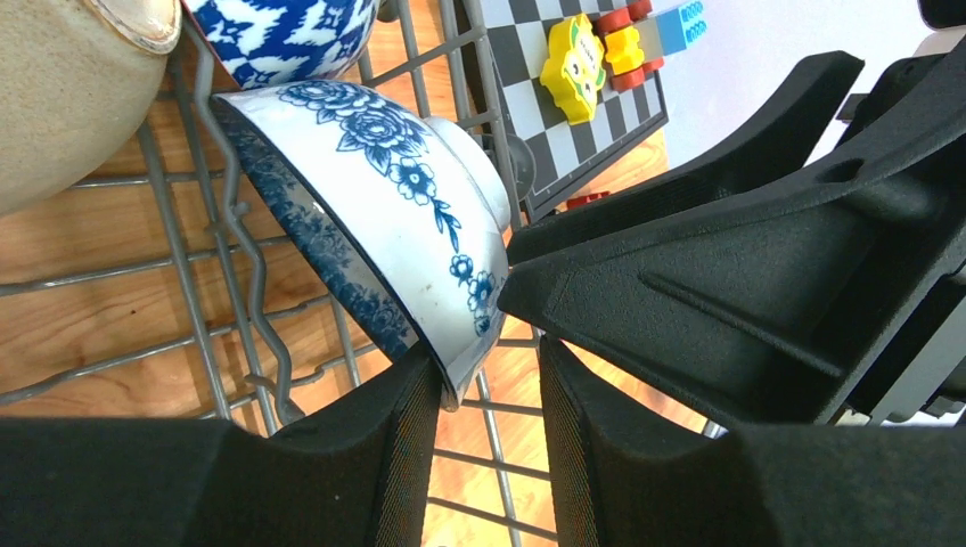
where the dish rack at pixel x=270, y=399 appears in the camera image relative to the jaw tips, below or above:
below
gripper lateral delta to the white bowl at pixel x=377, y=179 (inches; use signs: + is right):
-1.0
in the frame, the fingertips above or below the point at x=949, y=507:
above
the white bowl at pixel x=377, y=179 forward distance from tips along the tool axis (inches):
0.3
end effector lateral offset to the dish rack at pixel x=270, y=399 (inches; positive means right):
-3.5
